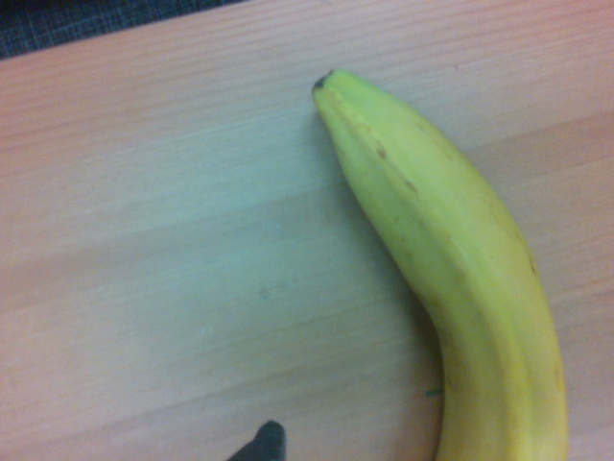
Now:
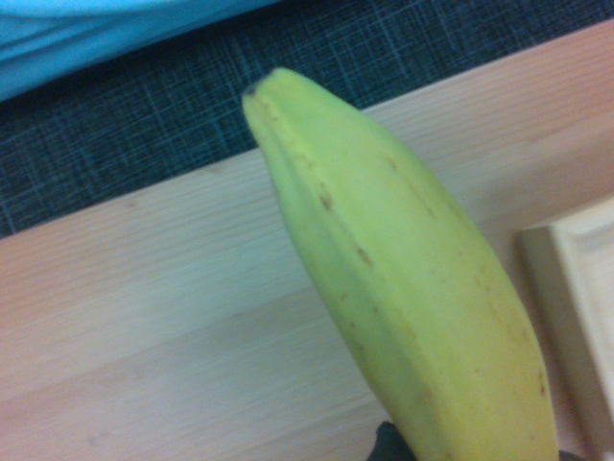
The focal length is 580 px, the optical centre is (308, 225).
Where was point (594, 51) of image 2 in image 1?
out of view
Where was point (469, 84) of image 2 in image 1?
out of view
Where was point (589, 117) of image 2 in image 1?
out of view
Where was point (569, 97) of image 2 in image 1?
out of view
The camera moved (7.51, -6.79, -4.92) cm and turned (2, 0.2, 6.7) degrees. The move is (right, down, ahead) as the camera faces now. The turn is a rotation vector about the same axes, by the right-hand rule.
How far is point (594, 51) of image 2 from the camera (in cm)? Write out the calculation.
Same point in image 1: out of view, so can't triangulate
Depth by eye ≈ 26.6 cm
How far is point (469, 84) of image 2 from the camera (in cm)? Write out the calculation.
Same point in image 1: out of view, so can't triangulate
Depth by eye ≈ 26.3 cm
